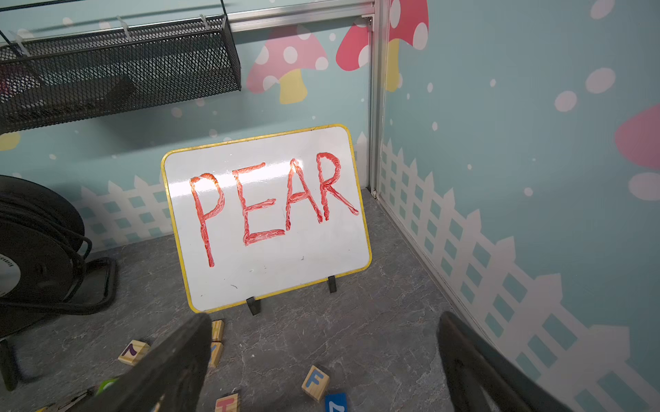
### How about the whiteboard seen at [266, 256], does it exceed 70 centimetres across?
No.

